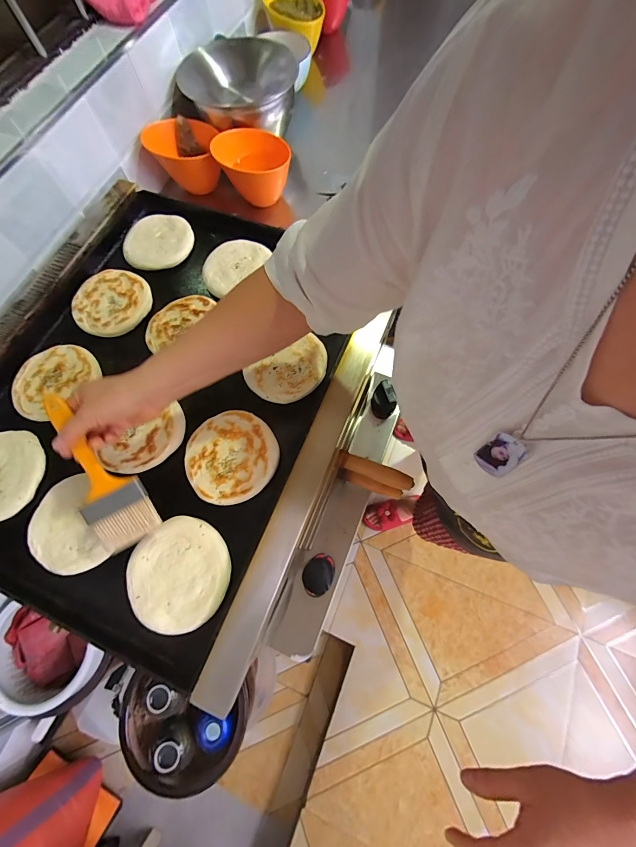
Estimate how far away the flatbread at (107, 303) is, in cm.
56.5
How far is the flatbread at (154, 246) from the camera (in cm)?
61.1
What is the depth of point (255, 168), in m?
0.699
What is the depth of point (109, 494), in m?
0.383
